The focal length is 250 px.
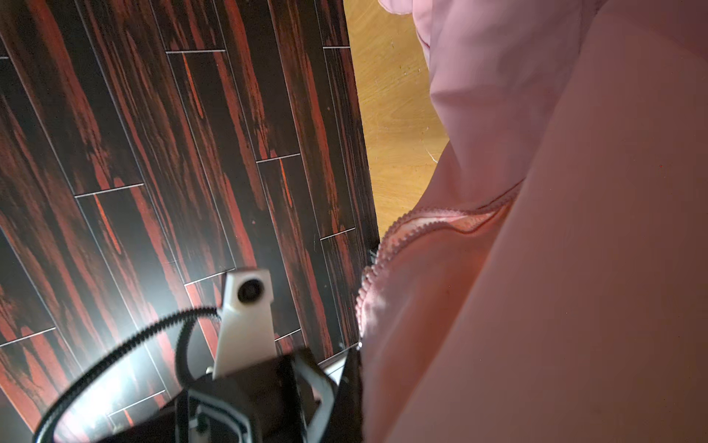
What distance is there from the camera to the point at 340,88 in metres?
0.66

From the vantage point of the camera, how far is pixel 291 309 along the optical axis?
0.71 meters

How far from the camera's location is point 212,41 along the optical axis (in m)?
0.53

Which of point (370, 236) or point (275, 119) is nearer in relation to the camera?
point (275, 119)

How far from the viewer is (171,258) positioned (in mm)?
563

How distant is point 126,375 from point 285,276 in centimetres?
39.8

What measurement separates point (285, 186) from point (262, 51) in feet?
0.97

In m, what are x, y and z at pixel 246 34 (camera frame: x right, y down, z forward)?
(-0.254, -0.387, 0.553)

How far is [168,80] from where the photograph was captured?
20.04 inches

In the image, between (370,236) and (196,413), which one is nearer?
(196,413)

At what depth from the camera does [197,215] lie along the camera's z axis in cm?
57.1

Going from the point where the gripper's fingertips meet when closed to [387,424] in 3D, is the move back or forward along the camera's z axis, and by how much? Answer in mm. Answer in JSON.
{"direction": "back", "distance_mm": 42}

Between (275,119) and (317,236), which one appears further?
(317,236)

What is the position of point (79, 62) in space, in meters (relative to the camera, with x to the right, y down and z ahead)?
(-0.515, -0.267, 0.454)

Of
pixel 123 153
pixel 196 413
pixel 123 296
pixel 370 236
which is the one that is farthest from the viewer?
pixel 370 236

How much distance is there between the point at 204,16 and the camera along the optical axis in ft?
1.70

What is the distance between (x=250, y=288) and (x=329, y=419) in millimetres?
173

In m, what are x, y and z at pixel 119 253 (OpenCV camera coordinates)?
(-0.511, 0.068, 0.523)

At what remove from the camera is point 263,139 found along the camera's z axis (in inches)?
23.69

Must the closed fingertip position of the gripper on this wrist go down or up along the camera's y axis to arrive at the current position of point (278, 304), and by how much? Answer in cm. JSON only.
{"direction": "down", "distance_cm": 17.3}

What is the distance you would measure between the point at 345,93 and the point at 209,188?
1.351 ft

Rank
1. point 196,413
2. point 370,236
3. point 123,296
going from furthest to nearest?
point 370,236 → point 123,296 → point 196,413

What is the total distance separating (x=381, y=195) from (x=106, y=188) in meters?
0.58

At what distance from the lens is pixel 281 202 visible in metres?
0.65

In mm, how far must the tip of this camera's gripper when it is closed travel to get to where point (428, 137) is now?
387

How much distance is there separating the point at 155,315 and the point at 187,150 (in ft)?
1.19

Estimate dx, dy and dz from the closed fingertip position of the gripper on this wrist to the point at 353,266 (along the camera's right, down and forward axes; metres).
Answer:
(-0.017, 0.089, 0.675)
